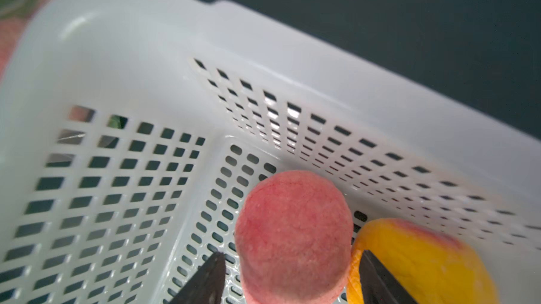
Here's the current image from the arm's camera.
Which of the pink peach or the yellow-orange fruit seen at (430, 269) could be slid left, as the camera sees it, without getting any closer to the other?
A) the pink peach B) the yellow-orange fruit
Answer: A
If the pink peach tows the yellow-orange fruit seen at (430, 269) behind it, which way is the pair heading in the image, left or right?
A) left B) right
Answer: A
